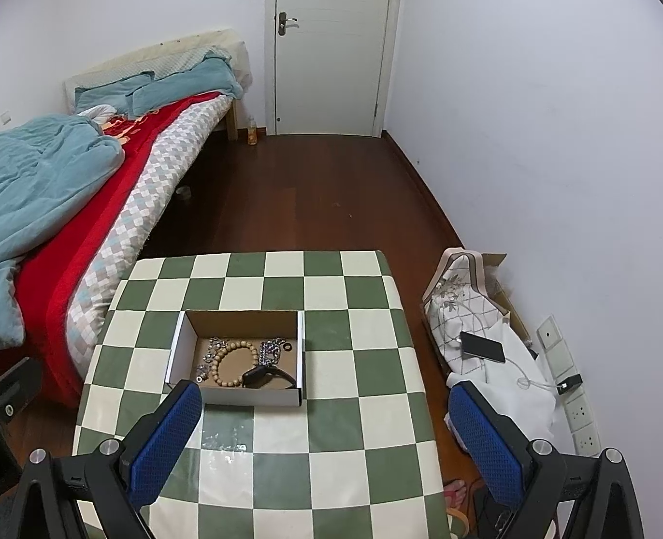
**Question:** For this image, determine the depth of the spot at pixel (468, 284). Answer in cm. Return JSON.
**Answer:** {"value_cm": 85.4}

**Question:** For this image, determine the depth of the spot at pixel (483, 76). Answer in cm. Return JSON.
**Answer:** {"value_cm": 87.5}

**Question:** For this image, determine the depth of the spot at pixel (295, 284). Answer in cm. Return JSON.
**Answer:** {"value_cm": 52.2}

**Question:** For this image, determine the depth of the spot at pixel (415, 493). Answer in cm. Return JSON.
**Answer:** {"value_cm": 28.9}

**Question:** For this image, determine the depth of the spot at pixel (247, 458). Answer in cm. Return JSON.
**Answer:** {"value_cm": 31.0}

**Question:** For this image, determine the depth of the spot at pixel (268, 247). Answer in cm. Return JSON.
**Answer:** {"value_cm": 121.7}

